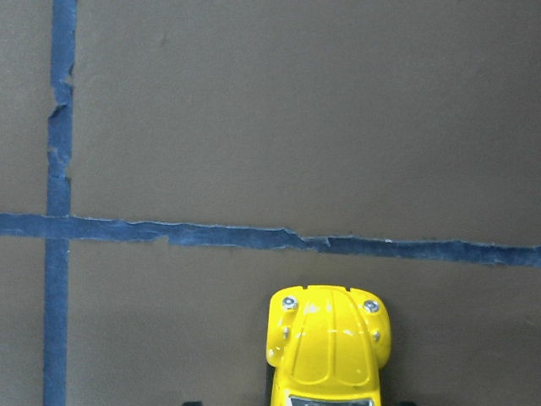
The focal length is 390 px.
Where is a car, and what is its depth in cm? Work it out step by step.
Location: (327, 331)
Edges: (266, 345), (390, 345)
Apparent span = 390 - 266 = 124 px
Physical span: about 4.8 cm
Distance from the camera = focal length * physical span / apparent span = 390 * 4.8 / 124 = 15.1 cm
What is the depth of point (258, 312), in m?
0.17
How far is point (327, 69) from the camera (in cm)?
16.6
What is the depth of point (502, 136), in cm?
16.7
